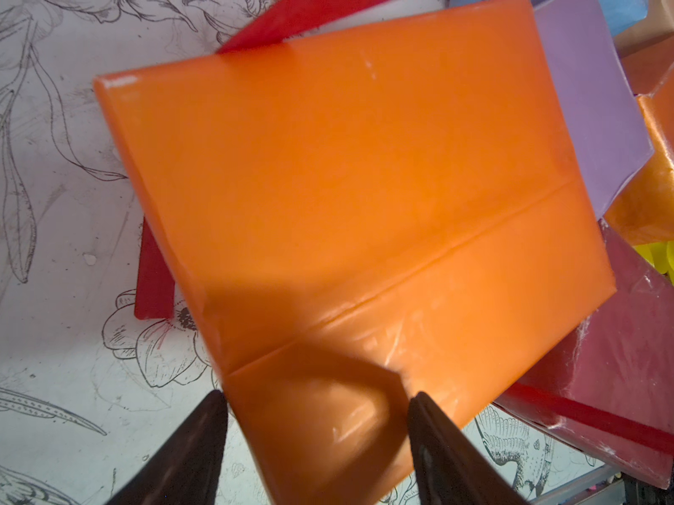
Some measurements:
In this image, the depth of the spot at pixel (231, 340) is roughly 0.08 metres.
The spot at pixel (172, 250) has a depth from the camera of 0.07 metres.
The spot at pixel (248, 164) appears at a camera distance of 0.08 metres.
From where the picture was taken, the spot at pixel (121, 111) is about 0.07 metres away.
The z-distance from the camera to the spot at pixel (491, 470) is 0.07 metres.
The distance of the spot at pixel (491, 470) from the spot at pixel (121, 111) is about 0.12 metres.
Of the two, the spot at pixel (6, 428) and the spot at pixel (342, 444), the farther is the spot at pixel (6, 428).
